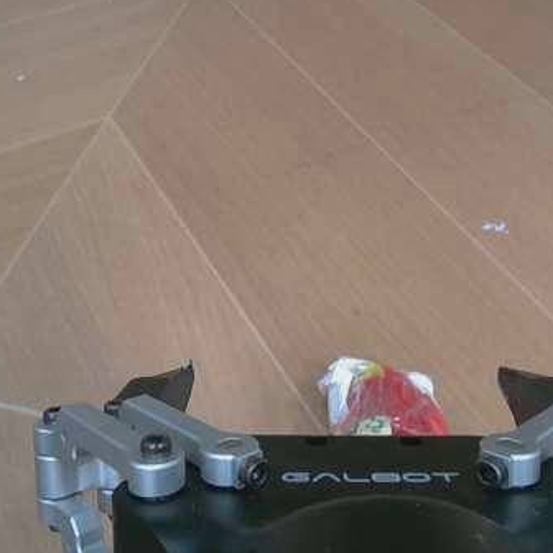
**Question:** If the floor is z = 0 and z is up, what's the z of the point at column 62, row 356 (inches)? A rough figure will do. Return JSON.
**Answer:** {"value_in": 0}

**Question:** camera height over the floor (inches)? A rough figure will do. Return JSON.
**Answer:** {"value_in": 11}

